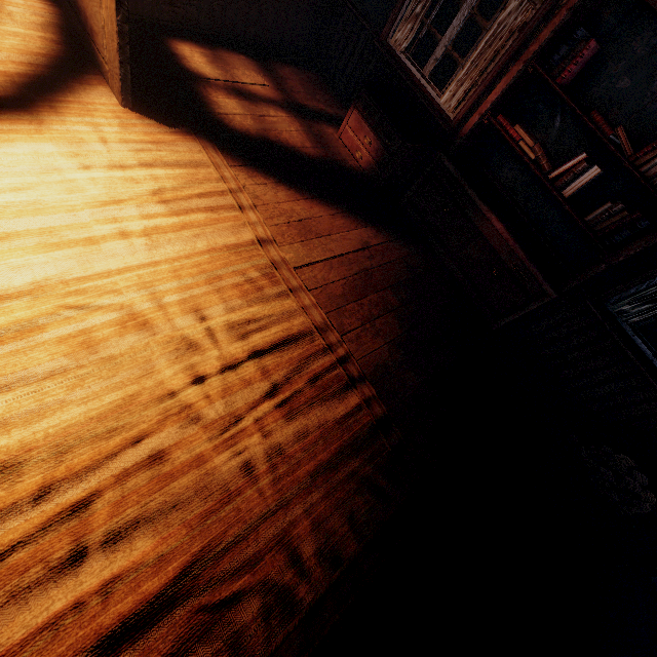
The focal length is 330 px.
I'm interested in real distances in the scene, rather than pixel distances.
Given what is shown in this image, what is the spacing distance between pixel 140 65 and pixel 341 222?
246cm

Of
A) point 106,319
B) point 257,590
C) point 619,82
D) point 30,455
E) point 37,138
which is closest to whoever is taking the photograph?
point 30,455

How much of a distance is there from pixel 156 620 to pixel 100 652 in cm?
22

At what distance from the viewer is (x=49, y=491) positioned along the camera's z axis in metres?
1.58

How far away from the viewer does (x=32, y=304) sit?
1896mm

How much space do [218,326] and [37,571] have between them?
1488 mm

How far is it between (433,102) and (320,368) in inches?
140

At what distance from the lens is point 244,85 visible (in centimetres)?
390

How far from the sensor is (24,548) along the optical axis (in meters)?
1.46

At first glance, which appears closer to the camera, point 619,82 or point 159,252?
point 159,252

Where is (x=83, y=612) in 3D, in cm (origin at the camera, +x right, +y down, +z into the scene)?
(-108, 126, 145)

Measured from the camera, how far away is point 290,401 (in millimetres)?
2330

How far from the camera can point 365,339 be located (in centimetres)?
296

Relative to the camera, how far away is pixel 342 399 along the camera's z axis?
2521mm

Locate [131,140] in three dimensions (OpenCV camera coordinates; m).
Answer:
(-1.64, -1.57, 2.74)

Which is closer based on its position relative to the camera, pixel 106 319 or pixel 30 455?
pixel 30 455

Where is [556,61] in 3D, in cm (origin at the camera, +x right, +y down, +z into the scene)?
(201, -235, 289)

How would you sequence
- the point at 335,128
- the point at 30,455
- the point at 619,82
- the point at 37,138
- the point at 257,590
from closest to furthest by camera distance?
the point at 30,455 < the point at 257,590 < the point at 37,138 < the point at 619,82 < the point at 335,128

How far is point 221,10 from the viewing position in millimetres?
3916

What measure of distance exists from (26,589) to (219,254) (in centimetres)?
214

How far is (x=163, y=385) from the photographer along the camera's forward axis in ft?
6.61

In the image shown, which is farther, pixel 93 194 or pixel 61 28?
pixel 61 28

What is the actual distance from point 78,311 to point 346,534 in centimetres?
216
